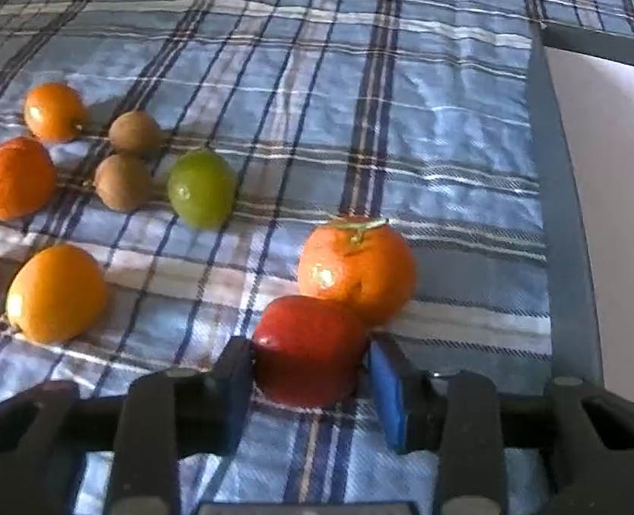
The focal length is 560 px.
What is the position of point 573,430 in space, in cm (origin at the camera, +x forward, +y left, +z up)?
(7.3, -3.7, -2.6)

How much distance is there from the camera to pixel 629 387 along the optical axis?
0.558 feet

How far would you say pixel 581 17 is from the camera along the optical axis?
0.36 m

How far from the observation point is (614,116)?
270mm

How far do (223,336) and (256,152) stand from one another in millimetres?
99

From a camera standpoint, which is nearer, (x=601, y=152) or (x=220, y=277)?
(x=220, y=277)

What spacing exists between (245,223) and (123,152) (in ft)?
0.23

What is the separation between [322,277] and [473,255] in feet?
0.23

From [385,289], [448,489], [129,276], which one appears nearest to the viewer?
[448,489]

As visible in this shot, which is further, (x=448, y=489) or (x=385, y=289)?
(x=385, y=289)

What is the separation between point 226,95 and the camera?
0.29 metres

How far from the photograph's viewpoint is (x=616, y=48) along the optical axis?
0.26 meters

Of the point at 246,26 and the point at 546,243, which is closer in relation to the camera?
the point at 546,243

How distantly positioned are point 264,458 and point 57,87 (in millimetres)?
208

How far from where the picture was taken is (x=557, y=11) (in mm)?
364

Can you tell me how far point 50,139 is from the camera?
0.26m

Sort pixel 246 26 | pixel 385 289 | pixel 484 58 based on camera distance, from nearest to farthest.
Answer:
pixel 385 289 < pixel 484 58 < pixel 246 26

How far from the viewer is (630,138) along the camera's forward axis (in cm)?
26.1

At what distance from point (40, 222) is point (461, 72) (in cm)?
23.6

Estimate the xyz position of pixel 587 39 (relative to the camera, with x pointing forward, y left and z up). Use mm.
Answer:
(264, -147, 115)

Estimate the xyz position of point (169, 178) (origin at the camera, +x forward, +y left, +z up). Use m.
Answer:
(0.223, 0.060, 0.032)

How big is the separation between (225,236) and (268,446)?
0.09 metres

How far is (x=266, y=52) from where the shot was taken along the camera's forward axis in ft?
1.04
